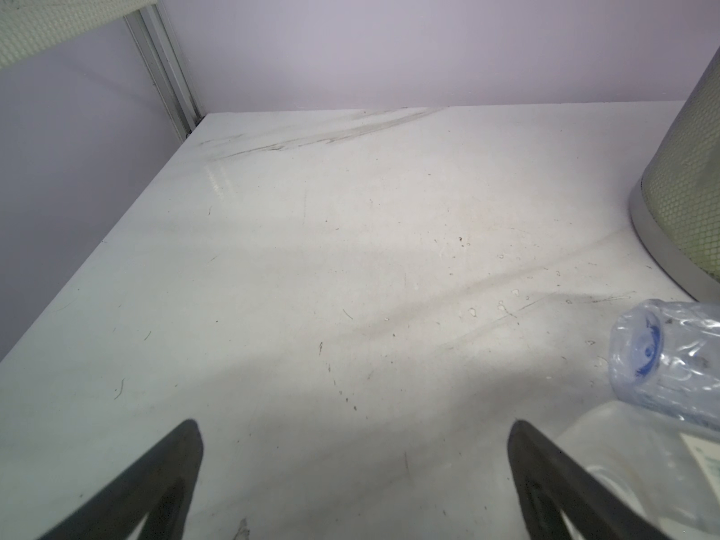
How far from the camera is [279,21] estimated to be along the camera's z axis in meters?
0.347

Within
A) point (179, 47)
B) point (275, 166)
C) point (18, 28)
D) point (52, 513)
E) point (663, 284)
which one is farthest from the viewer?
point (179, 47)

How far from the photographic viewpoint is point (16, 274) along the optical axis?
0.698 feet

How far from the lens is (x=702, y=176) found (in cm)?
17.3

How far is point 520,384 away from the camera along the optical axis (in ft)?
0.535

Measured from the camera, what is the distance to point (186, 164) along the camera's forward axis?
12.96 inches

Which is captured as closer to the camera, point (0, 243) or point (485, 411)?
point (485, 411)

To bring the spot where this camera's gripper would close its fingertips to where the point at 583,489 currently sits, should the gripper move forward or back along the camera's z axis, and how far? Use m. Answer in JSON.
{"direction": "back", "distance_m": 0.027}

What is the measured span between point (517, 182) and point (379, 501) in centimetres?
25.4

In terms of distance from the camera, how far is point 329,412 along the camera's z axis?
0.526ft

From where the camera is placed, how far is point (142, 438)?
15.8 cm

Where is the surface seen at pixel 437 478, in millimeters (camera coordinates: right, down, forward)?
(35, 89, 140)

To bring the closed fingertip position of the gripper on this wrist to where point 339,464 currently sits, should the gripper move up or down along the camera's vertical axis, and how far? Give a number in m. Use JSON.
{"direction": "down", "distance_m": 0.037}

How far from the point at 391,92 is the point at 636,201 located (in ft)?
0.942

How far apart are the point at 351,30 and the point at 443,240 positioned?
0.277m

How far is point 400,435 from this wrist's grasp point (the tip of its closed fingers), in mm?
67

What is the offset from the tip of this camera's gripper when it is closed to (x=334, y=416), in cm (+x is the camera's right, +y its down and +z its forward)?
(-1.2, 2.2, 6.4)

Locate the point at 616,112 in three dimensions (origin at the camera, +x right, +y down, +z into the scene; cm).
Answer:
(29.0, -16.7, 34.2)

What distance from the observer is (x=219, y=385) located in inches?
6.83

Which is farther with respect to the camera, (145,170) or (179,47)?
(179,47)

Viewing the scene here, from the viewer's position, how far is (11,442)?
0.528 feet

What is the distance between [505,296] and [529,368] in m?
0.045

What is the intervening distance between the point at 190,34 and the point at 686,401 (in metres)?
0.523

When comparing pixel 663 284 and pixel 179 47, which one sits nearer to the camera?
pixel 663 284

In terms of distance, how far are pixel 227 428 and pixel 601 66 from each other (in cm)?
50.1

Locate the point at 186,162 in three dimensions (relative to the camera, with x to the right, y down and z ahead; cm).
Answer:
(-19.2, -11.1, 33.1)

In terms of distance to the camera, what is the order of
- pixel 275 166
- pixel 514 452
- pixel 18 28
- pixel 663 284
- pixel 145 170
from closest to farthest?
pixel 514 452
pixel 18 28
pixel 663 284
pixel 275 166
pixel 145 170
